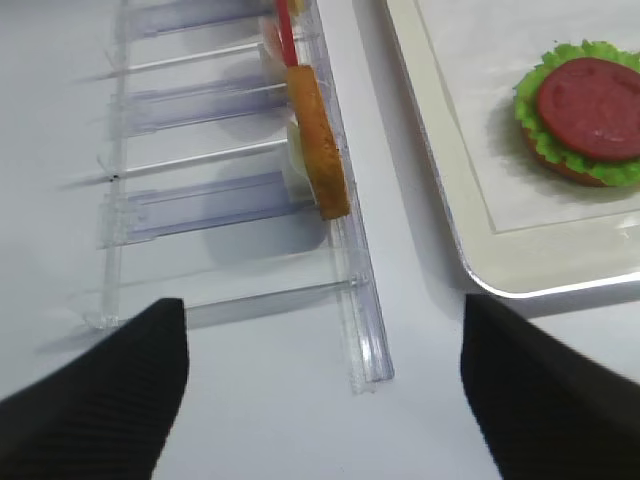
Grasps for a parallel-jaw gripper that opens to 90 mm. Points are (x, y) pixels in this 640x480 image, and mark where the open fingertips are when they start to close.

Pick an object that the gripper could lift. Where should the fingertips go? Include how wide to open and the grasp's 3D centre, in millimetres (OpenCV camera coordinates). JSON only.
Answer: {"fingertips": [[283, 149], [348, 131]], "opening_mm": 41, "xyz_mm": [-3, -46, 295]}

